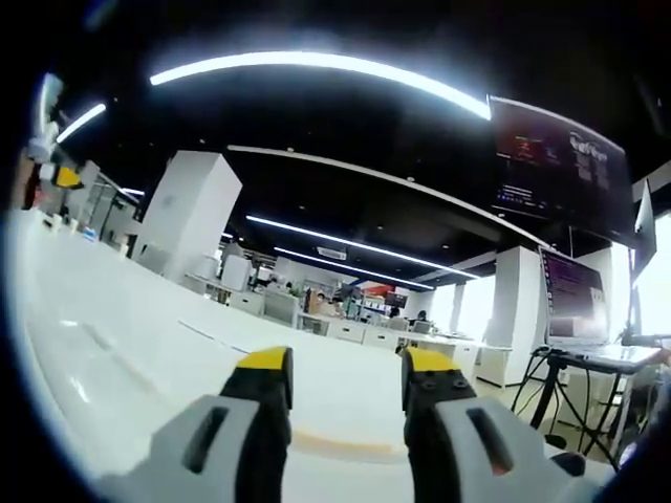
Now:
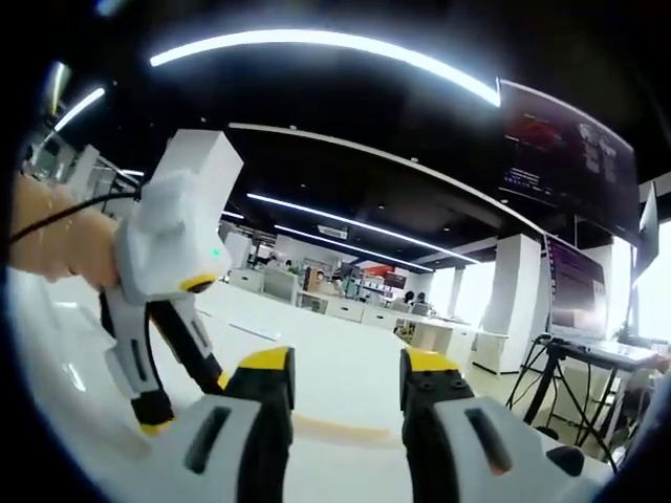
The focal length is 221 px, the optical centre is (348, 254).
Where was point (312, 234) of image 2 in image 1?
[312, 256]
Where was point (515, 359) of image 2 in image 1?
[519, 371]
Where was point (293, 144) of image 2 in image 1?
[290, 166]
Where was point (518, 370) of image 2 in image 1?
[522, 381]
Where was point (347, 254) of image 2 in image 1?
[347, 274]
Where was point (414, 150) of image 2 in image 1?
[409, 168]
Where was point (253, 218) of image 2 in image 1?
[252, 240]
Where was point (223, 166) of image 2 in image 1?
[223, 187]
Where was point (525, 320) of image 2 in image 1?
[527, 331]
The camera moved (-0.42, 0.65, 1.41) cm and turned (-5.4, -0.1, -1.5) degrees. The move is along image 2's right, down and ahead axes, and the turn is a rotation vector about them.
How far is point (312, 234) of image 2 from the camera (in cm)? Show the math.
Same point in image 1: (312, 256)
Lens distortion: small
Without the rotation = (312, 256) rotated by (5.4, 0.1, 1.5) degrees = (312, 234)
Shift in x = 312 - 312 = 0 px, too small to triangulate
Estimated depth ~ 487.4 cm
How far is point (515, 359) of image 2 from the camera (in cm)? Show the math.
Same point in image 1: (519, 371)
Lens distortion: too large to triangulate
Estimated depth ~ 283.7 cm
